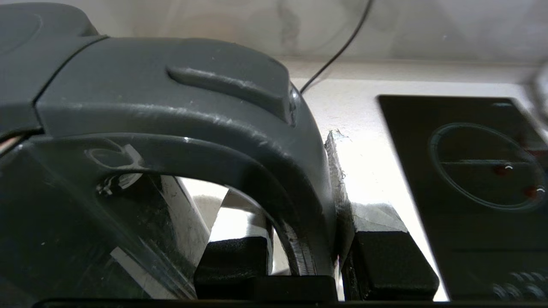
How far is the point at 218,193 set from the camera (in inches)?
16.36

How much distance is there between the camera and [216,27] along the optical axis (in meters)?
0.54

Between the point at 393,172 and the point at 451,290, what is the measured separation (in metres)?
0.20

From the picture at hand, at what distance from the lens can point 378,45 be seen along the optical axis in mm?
573

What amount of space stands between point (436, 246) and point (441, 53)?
16.27 inches

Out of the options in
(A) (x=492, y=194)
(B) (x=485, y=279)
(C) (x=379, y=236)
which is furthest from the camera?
(A) (x=492, y=194)

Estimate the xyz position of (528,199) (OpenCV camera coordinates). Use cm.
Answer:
(42.5, 7.0, 46.2)

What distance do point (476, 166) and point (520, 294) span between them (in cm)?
21.7

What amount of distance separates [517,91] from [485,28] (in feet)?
0.64

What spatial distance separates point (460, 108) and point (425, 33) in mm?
180

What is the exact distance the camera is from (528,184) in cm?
48.1

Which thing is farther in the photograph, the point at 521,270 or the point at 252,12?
the point at 252,12

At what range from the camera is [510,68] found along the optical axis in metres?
0.62

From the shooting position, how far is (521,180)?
487 mm

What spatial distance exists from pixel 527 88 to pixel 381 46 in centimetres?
37.1

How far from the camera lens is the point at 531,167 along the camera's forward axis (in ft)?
1.66

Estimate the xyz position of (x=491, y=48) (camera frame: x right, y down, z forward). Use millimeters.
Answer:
(458, -231, 583)

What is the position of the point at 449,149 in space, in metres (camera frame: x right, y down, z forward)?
(0.331, -0.015, 0.524)

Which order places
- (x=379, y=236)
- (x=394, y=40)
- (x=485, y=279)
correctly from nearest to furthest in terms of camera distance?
(x=379, y=236) < (x=485, y=279) < (x=394, y=40)

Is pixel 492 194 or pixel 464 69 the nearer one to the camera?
pixel 492 194

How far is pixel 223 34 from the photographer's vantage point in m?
0.55

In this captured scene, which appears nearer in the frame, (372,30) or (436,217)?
(436,217)

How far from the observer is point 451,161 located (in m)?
0.51
